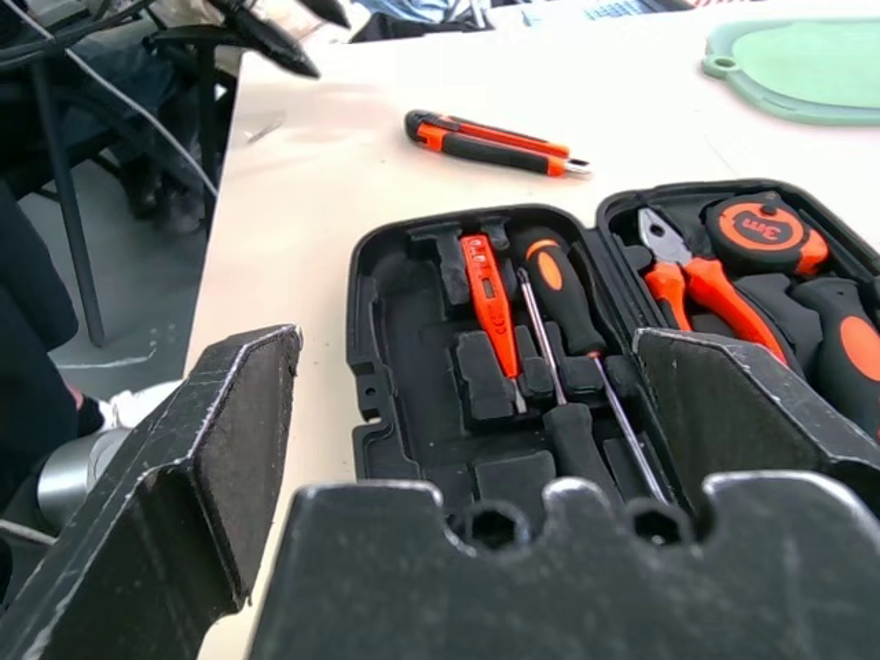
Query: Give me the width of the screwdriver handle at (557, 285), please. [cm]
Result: around 2.4 cm
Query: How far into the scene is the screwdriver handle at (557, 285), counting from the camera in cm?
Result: around 29.8 cm
